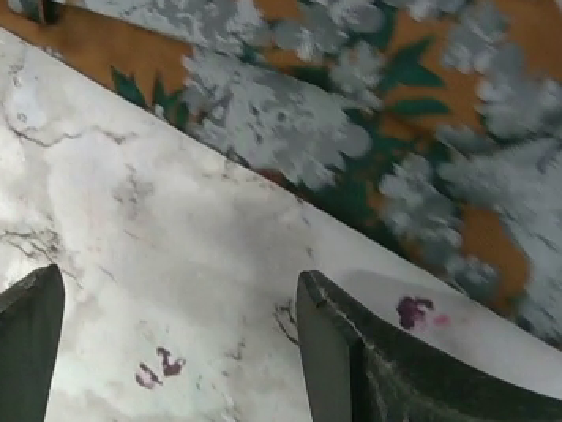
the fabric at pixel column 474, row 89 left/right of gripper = right
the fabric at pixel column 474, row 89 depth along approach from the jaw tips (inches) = 0.6
